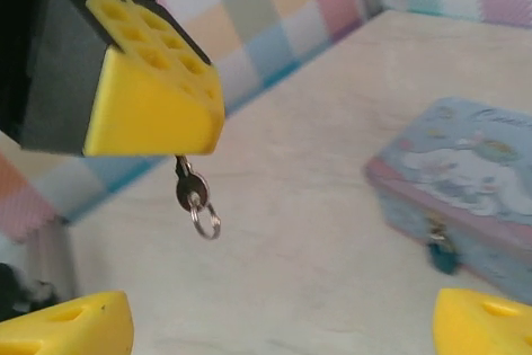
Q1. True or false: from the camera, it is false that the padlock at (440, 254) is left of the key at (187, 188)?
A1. true

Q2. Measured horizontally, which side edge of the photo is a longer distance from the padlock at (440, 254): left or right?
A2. left

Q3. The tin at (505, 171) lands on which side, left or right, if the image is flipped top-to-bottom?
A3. right

